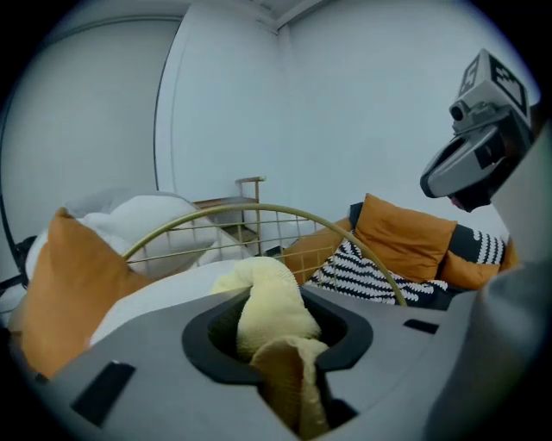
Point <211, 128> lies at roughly 75 centimetres from the camera.
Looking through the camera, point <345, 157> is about 86 centimetres away.
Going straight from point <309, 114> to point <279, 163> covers 52 centimetres.
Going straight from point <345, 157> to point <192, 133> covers 110 centimetres.
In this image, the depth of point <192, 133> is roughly 69 centimetres.
